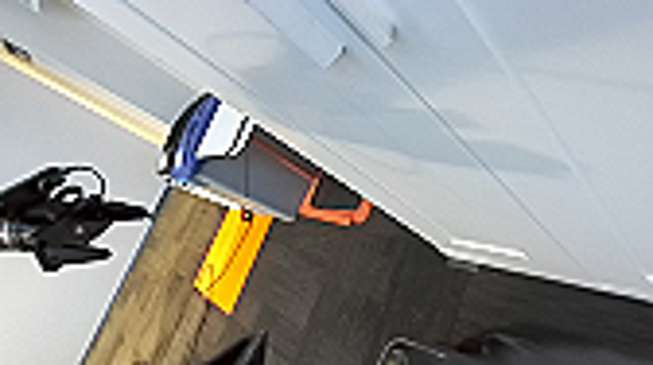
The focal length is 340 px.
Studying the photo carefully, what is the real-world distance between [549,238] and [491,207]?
5.62 inches

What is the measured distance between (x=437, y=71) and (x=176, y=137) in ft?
5.803

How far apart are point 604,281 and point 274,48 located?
34.11 inches

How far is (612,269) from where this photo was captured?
0.677 meters

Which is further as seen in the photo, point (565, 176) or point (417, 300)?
point (417, 300)

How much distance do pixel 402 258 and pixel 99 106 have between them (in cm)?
191.0

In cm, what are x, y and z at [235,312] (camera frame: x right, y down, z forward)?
(-43.0, 66.5, 177.4)

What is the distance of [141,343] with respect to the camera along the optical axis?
2.406 m

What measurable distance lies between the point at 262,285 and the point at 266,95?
134.8 centimetres

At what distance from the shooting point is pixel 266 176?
167.2 centimetres

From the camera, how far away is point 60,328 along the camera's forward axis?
188.4cm

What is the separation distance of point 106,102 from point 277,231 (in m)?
1.249

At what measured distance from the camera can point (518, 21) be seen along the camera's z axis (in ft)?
0.841

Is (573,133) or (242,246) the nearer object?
(573,133)

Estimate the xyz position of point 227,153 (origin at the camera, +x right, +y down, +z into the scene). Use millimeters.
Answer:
(-325, -117, 1227)

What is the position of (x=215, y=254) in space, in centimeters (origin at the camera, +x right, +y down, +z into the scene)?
(-66.4, 44.9, 221.6)

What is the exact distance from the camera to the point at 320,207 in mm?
1674

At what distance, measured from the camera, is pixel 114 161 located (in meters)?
2.076

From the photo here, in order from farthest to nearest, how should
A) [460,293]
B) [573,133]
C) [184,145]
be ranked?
[184,145] → [460,293] → [573,133]

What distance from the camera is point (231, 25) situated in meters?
0.397

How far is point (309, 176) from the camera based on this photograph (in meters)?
1.777

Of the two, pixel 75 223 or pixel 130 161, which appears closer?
pixel 75 223

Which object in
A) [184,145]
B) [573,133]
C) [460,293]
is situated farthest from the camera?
[184,145]
